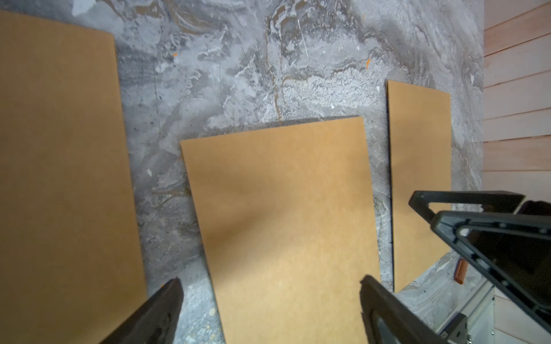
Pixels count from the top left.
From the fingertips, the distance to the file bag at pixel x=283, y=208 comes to 59 mm.
